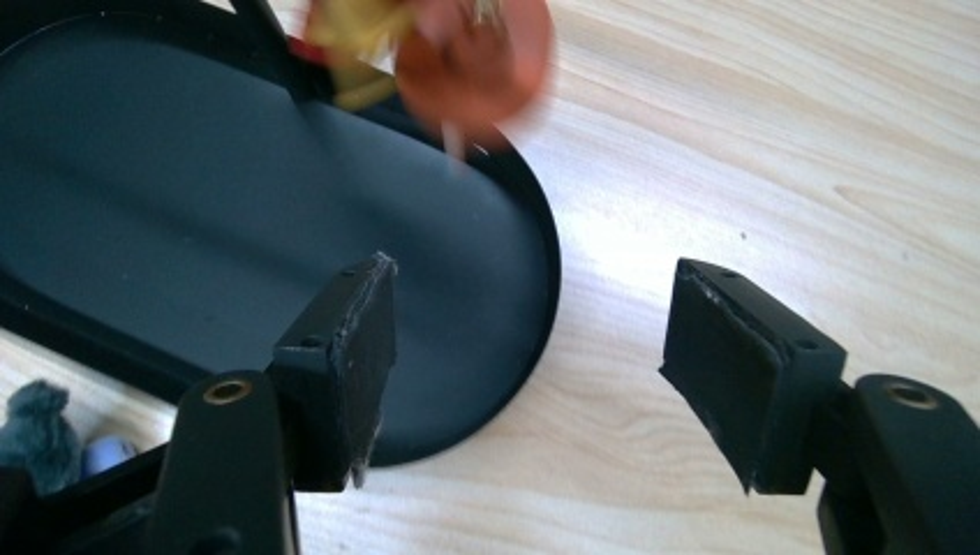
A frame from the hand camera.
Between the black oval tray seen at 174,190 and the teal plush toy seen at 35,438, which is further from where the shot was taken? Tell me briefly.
The black oval tray is the more distant one.
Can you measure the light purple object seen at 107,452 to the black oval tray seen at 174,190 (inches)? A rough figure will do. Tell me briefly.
They're about 4 inches apart.
